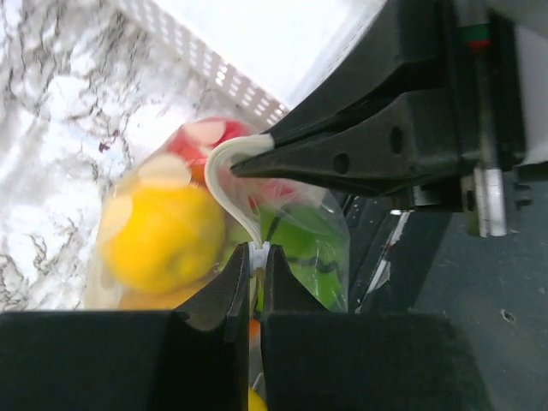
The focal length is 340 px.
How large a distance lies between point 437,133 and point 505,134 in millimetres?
18

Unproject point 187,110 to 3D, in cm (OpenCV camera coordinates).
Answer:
(-8.7, -9.6, 32.5)

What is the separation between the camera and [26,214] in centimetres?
28.5

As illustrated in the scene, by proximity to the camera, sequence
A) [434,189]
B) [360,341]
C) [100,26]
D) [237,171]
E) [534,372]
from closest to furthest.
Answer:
[360,341], [434,189], [237,171], [100,26], [534,372]

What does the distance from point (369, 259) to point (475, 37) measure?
1.026 feet

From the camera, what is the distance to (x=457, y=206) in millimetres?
126

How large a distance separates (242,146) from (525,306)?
463mm

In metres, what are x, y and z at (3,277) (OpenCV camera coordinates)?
(-0.230, 0.057, 0.279)

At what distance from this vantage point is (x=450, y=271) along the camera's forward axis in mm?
401

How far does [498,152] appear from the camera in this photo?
0.09 metres

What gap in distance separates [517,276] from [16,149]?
0.57m

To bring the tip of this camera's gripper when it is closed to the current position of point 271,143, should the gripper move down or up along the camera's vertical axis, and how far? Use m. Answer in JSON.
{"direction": "up", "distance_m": 0.049}

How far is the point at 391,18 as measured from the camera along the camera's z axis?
9.0 centimetres

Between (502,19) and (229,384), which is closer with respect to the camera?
(229,384)

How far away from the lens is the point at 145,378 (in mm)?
30

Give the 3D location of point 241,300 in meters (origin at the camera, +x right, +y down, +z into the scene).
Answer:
(-0.009, 0.023, 0.086)

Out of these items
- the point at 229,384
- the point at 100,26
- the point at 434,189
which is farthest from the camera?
the point at 100,26

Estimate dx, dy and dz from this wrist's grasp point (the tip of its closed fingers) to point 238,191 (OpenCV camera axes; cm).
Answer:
(-1.4, -2.9, 3.6)

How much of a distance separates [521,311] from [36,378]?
1.765ft

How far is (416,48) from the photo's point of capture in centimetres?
8.6

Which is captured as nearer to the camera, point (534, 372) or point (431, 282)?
point (431, 282)

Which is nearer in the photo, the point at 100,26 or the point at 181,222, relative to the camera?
the point at 181,222

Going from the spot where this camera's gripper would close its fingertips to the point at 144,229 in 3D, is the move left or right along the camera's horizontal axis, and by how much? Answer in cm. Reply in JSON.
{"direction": "left", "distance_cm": 6.9}

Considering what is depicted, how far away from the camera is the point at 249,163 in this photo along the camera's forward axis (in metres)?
0.17

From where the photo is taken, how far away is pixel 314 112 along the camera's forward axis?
133 millimetres

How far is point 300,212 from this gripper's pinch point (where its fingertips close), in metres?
0.07

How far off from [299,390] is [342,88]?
0.11 metres
